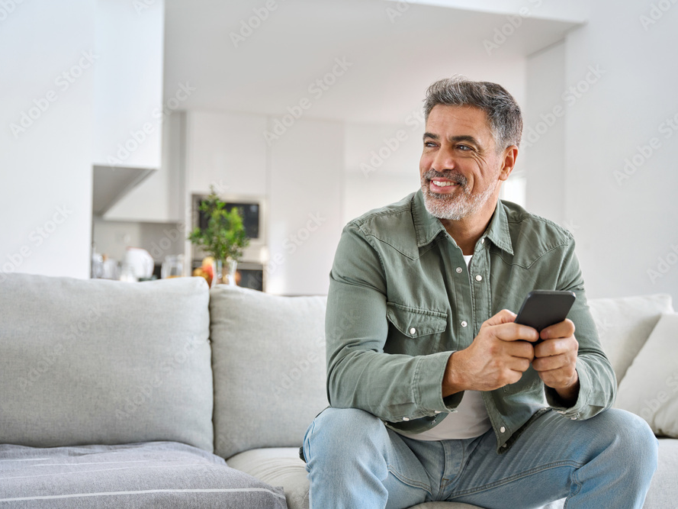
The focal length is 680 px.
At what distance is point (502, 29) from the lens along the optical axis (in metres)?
4.39

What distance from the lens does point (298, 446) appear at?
191 centimetres

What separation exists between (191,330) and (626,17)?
11.0 ft

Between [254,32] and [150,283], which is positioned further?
[254,32]

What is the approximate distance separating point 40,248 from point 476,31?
3.03 meters

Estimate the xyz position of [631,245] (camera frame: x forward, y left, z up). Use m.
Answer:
(3.95, -1.72, 0.05)

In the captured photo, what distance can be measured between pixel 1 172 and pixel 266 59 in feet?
8.62

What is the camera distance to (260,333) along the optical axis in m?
1.96

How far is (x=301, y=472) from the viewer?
1.55 meters

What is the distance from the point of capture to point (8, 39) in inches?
114

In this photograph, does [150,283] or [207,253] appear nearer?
[150,283]

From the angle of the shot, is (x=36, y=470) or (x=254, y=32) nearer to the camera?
(x=36, y=470)

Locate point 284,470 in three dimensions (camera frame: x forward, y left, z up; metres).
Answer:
(1.59, 0.13, -0.51)

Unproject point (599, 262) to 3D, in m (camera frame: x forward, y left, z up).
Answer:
(4.22, -1.63, -0.05)

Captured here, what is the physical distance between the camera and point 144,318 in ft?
6.16

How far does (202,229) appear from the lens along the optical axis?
666 centimetres

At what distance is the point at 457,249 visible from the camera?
151 centimetres

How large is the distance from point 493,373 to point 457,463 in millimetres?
338

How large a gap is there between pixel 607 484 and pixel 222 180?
5840 mm

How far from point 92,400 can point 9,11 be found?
76.9 inches

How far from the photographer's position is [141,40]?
3551 mm

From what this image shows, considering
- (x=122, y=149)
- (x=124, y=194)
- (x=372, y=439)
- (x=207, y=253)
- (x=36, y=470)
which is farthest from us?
(x=207, y=253)

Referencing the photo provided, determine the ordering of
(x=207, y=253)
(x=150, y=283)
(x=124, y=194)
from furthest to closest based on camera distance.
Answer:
1. (x=207, y=253)
2. (x=124, y=194)
3. (x=150, y=283)
